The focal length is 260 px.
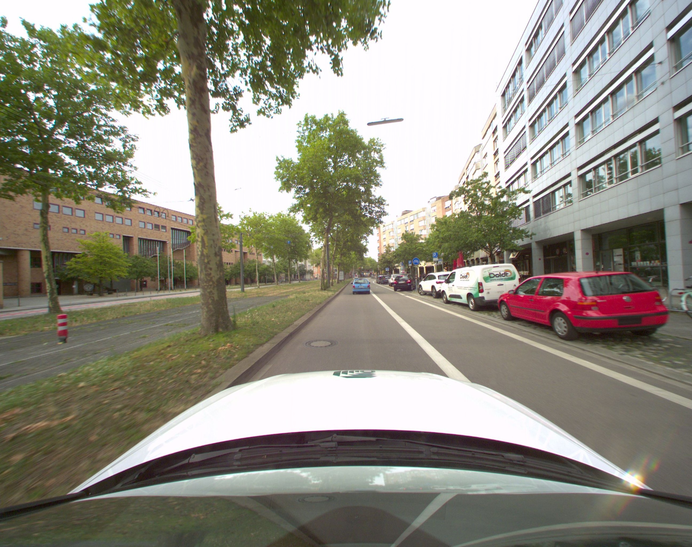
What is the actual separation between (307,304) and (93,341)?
7.41m

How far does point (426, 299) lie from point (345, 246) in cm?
3995

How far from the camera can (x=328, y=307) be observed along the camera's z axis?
43.0ft

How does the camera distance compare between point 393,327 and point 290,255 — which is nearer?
point 393,327

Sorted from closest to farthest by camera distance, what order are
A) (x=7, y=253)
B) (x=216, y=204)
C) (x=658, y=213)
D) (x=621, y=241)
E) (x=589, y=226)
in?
(x=216, y=204), (x=658, y=213), (x=589, y=226), (x=621, y=241), (x=7, y=253)

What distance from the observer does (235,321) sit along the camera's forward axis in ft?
21.0

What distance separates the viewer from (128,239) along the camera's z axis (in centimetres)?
5828

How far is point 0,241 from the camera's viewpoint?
23.4 m

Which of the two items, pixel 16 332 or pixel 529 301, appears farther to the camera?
pixel 16 332

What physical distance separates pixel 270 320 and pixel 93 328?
767 cm

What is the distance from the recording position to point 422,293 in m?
19.1

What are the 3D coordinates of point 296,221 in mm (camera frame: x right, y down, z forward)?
(-13049, -12084, 62162)

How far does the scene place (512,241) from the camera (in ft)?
70.5

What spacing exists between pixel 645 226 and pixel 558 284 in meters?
17.5

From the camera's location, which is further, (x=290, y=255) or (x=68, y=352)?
(x=290, y=255)

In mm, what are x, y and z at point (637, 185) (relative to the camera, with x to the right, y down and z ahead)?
(13411, -4014, 12131)

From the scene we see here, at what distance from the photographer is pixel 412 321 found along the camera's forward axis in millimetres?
8429

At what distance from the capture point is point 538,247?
22.0 metres

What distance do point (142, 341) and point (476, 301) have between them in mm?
11152

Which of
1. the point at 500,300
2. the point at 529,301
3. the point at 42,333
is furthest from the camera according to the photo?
the point at 42,333

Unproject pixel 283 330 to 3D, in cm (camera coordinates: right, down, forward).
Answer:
(-170, 146, 652)

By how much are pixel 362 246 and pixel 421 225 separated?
98.4 feet

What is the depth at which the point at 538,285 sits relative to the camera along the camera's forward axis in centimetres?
665
